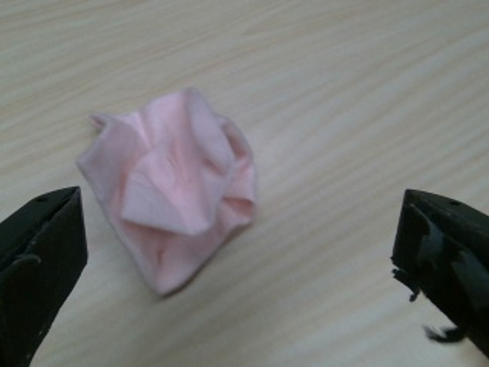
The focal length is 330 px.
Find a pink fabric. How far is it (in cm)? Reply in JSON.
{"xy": [167, 165], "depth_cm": 15.2}
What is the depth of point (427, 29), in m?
0.21
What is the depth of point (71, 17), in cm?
20.6
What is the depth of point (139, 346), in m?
0.14
